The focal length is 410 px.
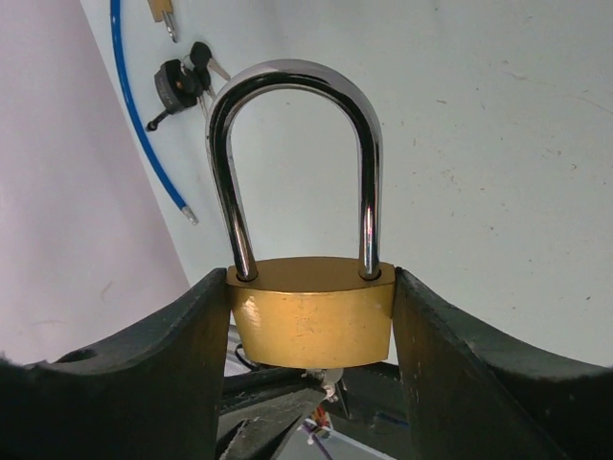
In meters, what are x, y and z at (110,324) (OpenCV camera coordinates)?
(-0.338, 0.163, 0.714)

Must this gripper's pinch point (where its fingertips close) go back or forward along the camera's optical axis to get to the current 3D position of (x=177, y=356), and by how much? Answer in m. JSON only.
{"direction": "back", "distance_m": 0.067}

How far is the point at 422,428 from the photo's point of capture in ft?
0.334

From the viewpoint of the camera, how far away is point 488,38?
253 mm

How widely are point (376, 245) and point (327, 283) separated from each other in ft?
0.066

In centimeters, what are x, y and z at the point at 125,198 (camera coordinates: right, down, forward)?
(-32.1, -5.5, 73.7)

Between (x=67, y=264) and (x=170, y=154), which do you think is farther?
(x=67, y=264)

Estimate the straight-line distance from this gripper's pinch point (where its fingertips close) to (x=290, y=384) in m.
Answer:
0.057

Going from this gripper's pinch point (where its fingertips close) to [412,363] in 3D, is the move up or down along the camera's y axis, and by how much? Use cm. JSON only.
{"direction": "down", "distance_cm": 1.9}

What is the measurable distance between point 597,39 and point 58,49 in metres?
0.749

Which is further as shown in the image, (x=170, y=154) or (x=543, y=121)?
(x=170, y=154)

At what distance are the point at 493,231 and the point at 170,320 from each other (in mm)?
262

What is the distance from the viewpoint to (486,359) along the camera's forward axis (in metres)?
0.070

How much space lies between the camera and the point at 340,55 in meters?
0.335

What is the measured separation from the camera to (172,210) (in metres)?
0.676

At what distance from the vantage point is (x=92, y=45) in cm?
70.7

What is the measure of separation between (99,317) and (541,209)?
68.8cm

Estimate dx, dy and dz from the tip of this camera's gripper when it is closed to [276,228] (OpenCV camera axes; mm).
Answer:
(-38, -19, 338)

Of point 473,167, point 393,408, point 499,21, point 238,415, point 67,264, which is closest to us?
point 238,415

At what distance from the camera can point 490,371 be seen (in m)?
0.064

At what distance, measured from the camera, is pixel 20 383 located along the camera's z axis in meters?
0.043

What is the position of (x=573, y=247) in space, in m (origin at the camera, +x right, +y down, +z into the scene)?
(0.172, 0.012, 0.261)

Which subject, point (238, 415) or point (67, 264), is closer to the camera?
point (238, 415)

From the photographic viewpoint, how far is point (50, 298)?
0.658 metres

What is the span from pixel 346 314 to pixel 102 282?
68.3 centimetres

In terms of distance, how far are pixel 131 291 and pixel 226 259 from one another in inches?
9.74

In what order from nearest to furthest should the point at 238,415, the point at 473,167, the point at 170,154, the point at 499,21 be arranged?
1. the point at 238,415
2. the point at 499,21
3. the point at 473,167
4. the point at 170,154
